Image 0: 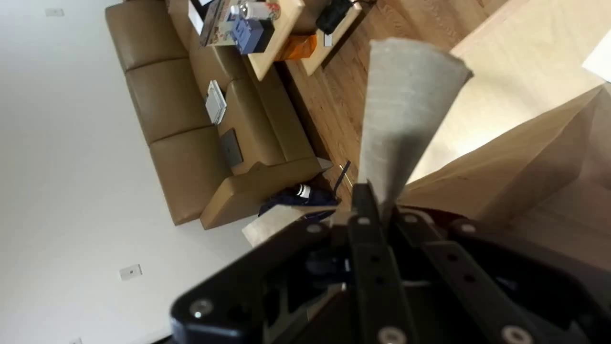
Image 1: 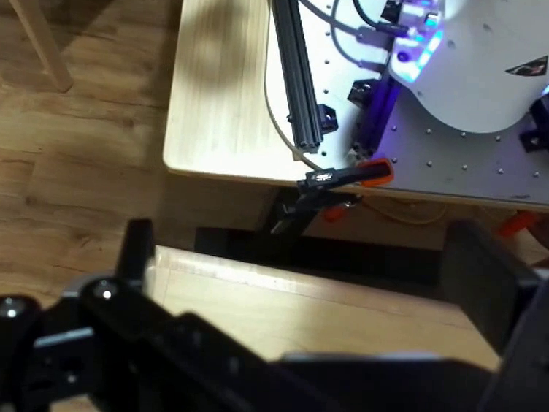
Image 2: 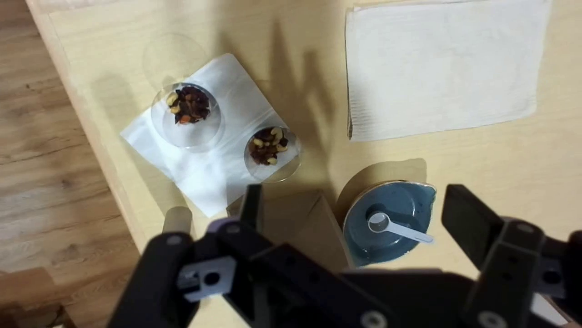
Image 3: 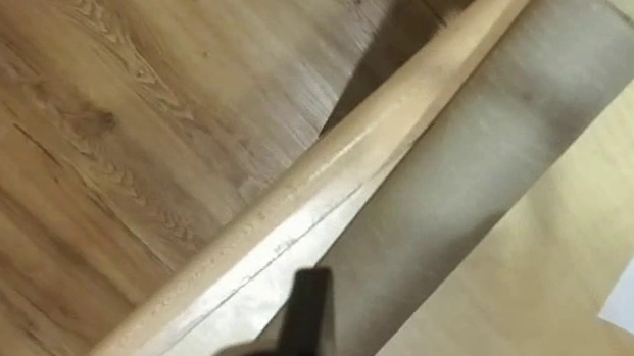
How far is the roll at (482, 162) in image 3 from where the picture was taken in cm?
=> approximately 26 cm
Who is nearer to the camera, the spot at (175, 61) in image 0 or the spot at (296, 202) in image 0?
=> the spot at (296, 202) in image 0
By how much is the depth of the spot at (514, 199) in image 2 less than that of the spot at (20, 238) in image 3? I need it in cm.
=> 66 cm
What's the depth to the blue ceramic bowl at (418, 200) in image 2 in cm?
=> approximately 64 cm
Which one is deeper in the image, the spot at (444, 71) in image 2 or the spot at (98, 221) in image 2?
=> the spot at (98, 221) in image 2
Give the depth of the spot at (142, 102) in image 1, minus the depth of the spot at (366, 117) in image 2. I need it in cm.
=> 96 cm
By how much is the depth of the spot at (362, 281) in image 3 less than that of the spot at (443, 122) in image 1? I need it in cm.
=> 34 cm
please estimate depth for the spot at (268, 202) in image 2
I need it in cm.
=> approximately 59 cm
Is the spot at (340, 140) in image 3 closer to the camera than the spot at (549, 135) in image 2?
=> yes
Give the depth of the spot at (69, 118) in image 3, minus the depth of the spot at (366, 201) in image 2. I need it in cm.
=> 64 cm
